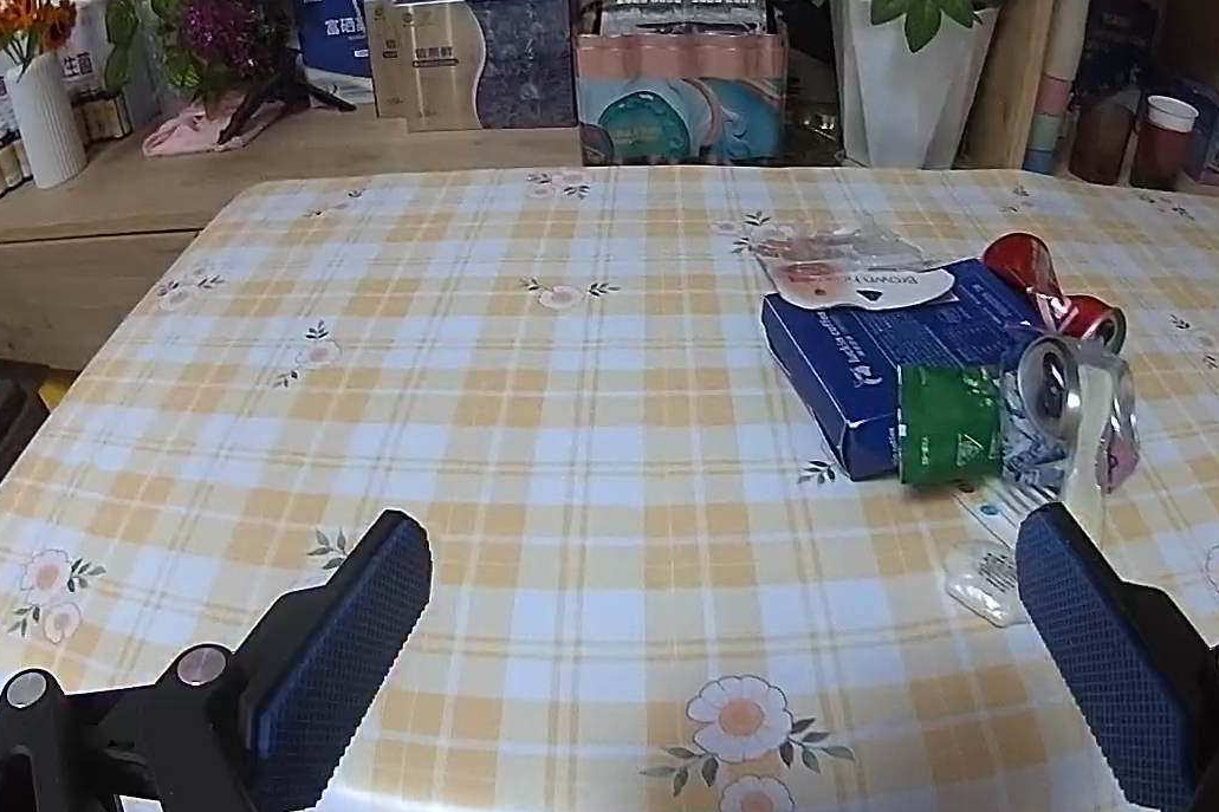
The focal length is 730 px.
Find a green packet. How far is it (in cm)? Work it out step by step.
Location: (948, 406)
Opposite edges: (950, 365), (950, 481)
Size in the image = 481 - 365 = 116 px
True size ≈ 5.4 cm
Distance from the camera = focal length · true size / size in the image = 730 · 5.4 / 116 = 34.0 cm
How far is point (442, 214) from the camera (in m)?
0.575
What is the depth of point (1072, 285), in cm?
52.2
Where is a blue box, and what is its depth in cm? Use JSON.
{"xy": [843, 357], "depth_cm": 37.0}
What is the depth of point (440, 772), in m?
0.214
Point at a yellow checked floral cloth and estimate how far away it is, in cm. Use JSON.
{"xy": [686, 683], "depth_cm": 25.8}
